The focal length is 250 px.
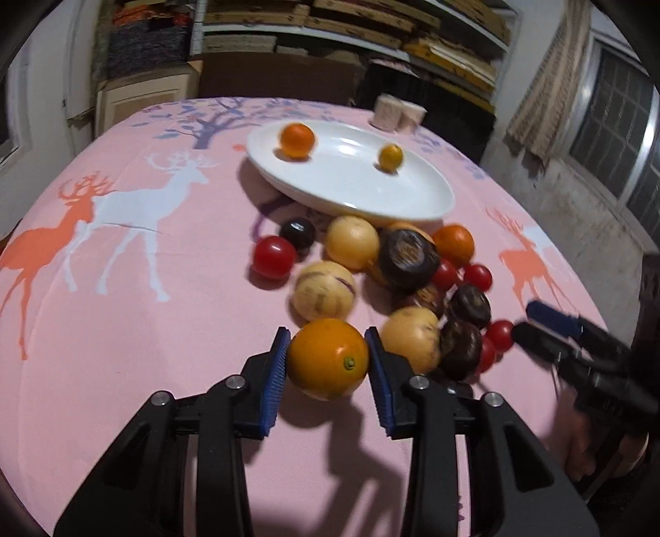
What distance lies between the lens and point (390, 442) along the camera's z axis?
0.376 ft

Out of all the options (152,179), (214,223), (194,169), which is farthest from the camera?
(194,169)

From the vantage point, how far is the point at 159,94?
0.86 meters

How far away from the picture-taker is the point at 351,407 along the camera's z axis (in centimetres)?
12.7

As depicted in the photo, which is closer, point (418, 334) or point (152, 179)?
point (418, 334)

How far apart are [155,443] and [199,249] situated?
156 mm

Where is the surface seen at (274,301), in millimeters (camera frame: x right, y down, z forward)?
(-35, 19, 165)

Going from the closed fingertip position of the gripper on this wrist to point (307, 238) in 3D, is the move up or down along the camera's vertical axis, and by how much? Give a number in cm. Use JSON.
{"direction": "up", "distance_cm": 6.0}

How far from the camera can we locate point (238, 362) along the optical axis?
13.0cm

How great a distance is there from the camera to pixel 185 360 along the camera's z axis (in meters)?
0.12

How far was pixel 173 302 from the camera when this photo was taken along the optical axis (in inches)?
5.61

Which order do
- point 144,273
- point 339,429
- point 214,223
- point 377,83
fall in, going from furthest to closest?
point 377,83 → point 214,223 → point 144,273 → point 339,429

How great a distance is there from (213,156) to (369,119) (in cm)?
48.2

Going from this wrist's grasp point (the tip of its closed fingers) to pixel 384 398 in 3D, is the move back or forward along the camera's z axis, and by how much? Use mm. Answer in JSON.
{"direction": "back", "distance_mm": 56}

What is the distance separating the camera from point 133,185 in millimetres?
208

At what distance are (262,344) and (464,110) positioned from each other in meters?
1.76

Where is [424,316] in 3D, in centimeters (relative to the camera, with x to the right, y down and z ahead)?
(5.5, 2.4, 13.2)

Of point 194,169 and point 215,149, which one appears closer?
point 194,169

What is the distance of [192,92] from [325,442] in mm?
1464

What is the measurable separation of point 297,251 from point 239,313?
6.3 cm

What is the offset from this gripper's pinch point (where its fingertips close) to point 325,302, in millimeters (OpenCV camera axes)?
(0, -17, 13)

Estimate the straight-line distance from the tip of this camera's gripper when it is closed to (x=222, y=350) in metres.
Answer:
0.06

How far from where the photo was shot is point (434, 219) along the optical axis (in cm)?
21.9

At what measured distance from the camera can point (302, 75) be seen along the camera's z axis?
3.420 ft

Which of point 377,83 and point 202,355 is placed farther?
point 377,83

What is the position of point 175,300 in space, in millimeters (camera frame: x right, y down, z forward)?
(-98, 18, 144)

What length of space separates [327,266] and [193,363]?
0.321 feet
